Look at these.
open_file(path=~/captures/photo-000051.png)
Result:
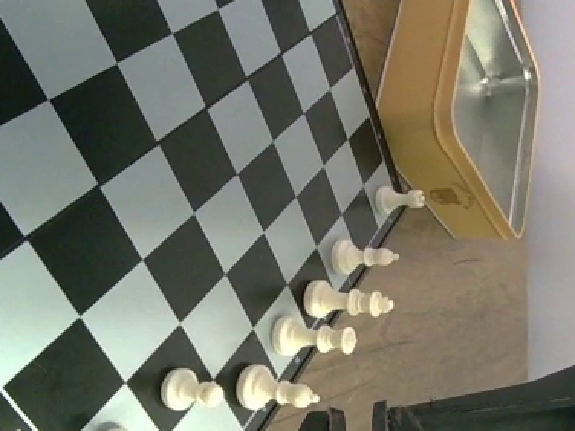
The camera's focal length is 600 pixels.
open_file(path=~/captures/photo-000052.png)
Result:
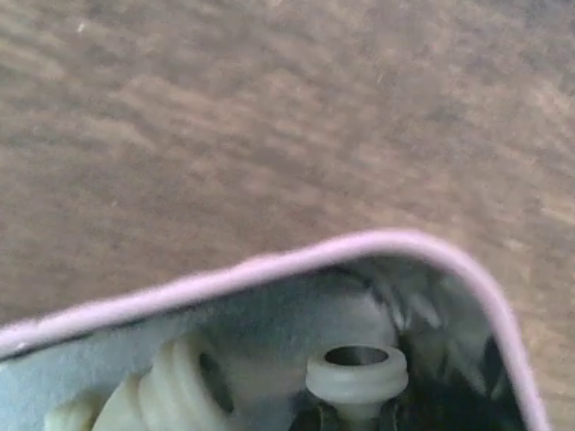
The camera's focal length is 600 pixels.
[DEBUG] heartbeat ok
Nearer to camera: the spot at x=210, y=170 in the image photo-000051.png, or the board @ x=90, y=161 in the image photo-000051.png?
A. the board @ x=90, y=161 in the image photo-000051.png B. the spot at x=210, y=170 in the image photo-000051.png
A. the board @ x=90, y=161 in the image photo-000051.png

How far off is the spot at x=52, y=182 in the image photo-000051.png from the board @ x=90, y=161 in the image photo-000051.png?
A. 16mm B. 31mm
A. 16mm

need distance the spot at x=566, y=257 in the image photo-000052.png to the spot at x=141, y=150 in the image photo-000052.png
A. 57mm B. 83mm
B. 83mm

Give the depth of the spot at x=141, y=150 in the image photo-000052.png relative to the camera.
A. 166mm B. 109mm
B. 109mm

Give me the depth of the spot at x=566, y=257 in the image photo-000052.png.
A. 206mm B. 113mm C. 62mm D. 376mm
B. 113mm

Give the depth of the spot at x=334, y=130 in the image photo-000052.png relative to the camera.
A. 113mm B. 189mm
A. 113mm

